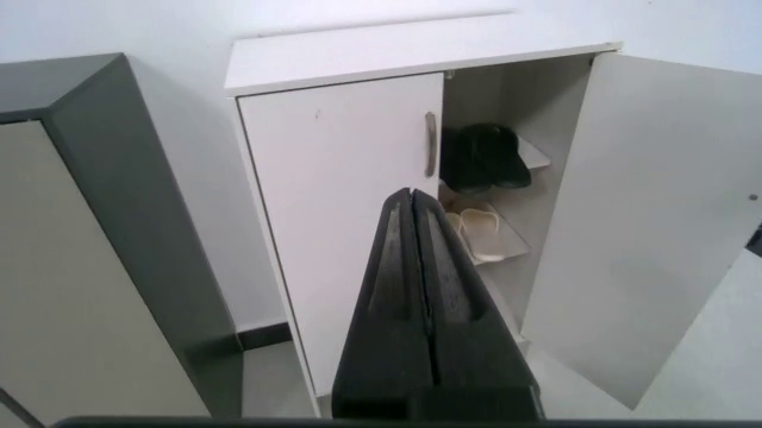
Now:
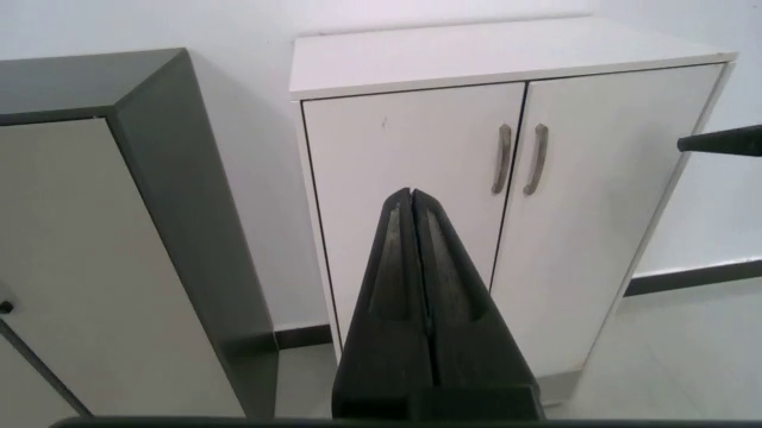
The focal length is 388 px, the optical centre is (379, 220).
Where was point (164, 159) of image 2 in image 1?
[107, 162]
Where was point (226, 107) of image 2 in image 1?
[170, 111]
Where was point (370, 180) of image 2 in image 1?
[310, 169]
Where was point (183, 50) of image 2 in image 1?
[121, 55]
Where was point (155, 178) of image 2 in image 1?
[98, 180]
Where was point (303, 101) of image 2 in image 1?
[238, 98]
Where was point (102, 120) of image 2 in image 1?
[37, 123]
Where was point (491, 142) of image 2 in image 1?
[418, 129]
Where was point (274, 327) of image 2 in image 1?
[236, 328]
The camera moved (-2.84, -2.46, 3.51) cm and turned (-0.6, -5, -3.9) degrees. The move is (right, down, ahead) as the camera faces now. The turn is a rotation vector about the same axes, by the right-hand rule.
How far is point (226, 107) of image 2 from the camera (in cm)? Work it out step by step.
Same point in image 1: (170, 111)
Lens distortion: small
With the camera's turn undone = (170, 111) rotated by (0.6, 5, 3.9) degrees = (219, 99)
Parallax in y = 99 - 107 = -8 px, too small to triangulate
Depth by eye ≈ 63.3 cm
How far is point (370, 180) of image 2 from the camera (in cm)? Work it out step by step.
Same point in image 1: (310, 169)
Lens distortion: small
With the camera's turn undone = (310, 169) rotated by (0.6, 5, 3.9) degrees = (348, 162)
Parallax in x = 348 - 370 = -22 px
Pixels from centre = 348 - 379 = -31 px
Depth = (focal length * move right - pixels from centre * move ahead) / parallax = (388 * (-2.84) - (-31) * 3.51) / (-22) = (-1101.92 - (-108.81)) / (-22) = -993.11 / (-22) = 45.1 cm
